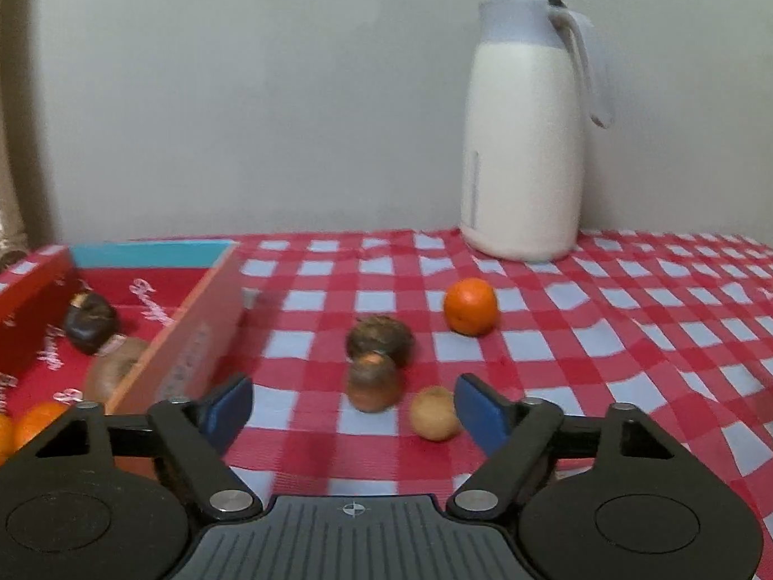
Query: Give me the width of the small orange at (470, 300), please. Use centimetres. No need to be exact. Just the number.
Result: 4
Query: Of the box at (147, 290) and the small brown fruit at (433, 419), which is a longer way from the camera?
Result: box
